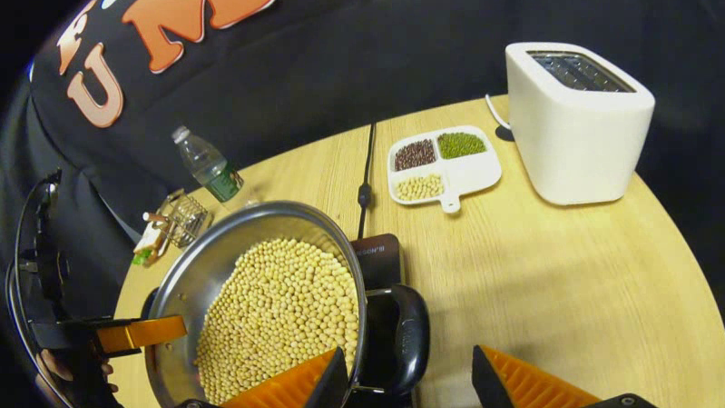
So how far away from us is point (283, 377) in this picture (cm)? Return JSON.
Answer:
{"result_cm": 11}
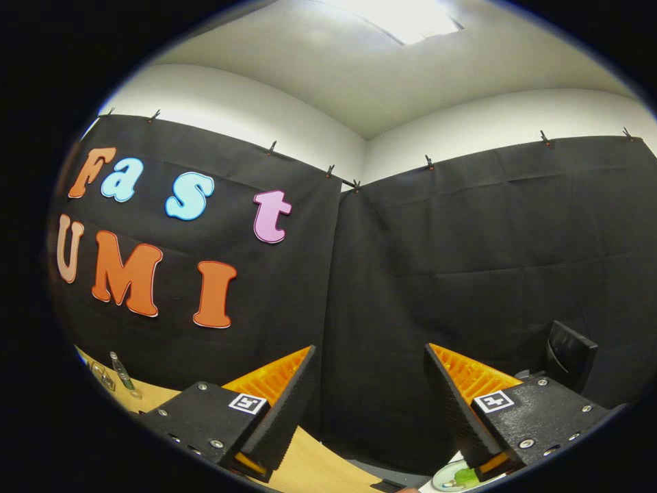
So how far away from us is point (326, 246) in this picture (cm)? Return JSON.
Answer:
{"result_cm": 107}
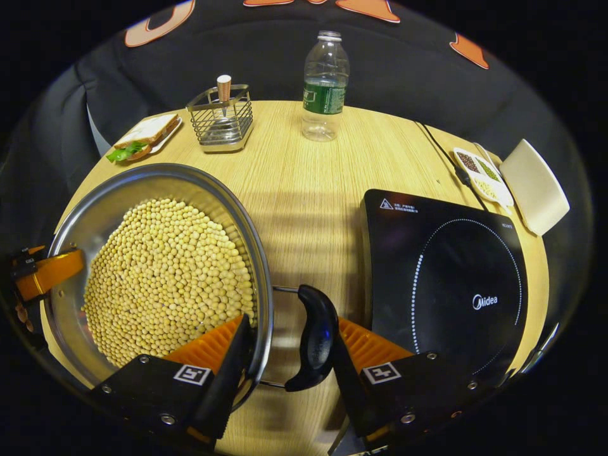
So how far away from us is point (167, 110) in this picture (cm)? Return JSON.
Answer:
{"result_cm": 50}
